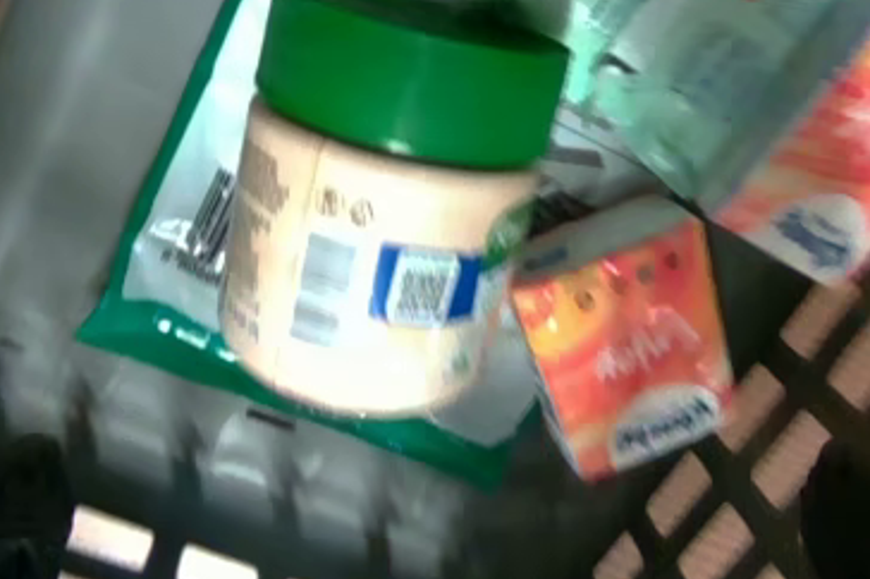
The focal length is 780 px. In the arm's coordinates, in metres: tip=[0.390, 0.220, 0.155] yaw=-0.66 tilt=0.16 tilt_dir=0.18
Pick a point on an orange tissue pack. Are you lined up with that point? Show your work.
Orange tissue pack: pixel (613, 297)
Where the gripper would land: (390, 268)
Error right in the image ~ 0.059 m
Error up in the image ~ -0.026 m
Image right, in the arm's axes = (cos(yaw), sin(yaw)) = (cos(-0.66), sin(-0.66)) = (0.790, -0.613)
Image up, in the arm's axes = (-sin(yaw), cos(yaw)) = (0.613, 0.790)
Move = error right * image right + error up * image up = 0.059 * (0.790, -0.613) + (-0.026) * (0.613, 0.790) = (0.031, -0.057) m
Target = tip + move = (0.390, 0.220) + (0.031, -0.057) = (0.421, 0.163) m
Length of the move = sqrt(0.031**2 + (-0.057)**2) = 0.065 m
Lined up (within 0.02 m)? 0.065 >= 0.02, so no
